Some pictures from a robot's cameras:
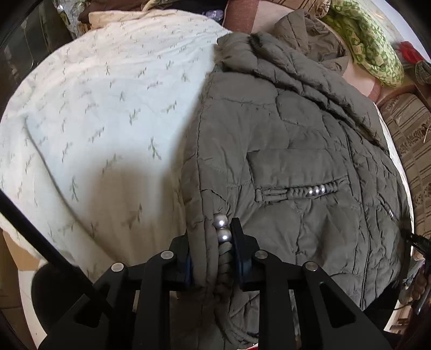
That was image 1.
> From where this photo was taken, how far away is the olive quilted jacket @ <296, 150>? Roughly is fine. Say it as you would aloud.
one hundred sixty-six millimetres
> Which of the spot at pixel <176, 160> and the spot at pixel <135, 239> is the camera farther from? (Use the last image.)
the spot at pixel <176, 160>
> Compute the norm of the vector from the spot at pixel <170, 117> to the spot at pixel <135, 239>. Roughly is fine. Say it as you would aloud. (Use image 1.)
one hundred forty millimetres
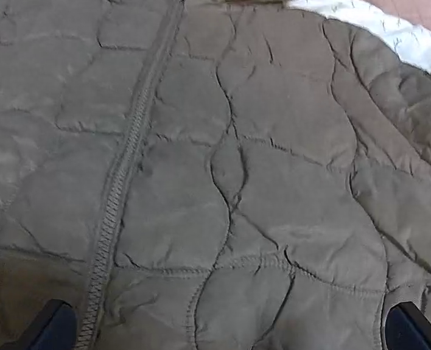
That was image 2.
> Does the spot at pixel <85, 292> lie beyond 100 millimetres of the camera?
yes
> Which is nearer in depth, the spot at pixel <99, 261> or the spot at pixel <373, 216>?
the spot at pixel <99, 261>
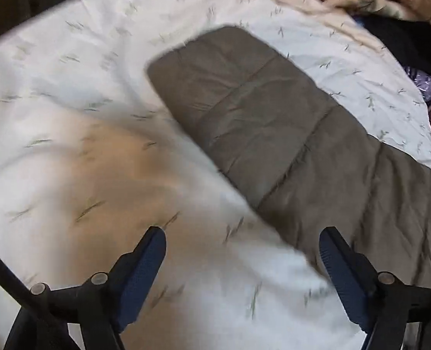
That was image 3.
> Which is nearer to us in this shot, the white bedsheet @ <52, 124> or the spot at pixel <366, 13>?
the white bedsheet @ <52, 124>
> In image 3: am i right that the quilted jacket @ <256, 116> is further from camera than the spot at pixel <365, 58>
no
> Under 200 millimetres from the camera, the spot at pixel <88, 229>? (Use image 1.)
yes
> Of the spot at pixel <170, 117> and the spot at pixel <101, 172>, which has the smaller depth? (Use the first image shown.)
the spot at pixel <101, 172>
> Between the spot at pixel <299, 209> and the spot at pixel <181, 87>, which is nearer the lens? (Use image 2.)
the spot at pixel <299, 209>
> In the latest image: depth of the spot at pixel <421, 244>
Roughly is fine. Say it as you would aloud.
one hundred thirty-seven millimetres
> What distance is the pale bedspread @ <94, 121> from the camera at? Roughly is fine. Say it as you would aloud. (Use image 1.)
one hundred sixty-one millimetres
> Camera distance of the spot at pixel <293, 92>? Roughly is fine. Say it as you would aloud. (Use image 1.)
two hundred thirty-three millimetres
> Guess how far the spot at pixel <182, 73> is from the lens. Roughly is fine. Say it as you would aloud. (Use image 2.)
two hundred seventy-three millimetres
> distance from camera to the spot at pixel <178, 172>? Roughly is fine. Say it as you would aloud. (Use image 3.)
one hundred sixty millimetres
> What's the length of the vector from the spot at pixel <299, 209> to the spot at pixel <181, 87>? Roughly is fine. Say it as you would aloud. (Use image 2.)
one hundred twenty-five millimetres
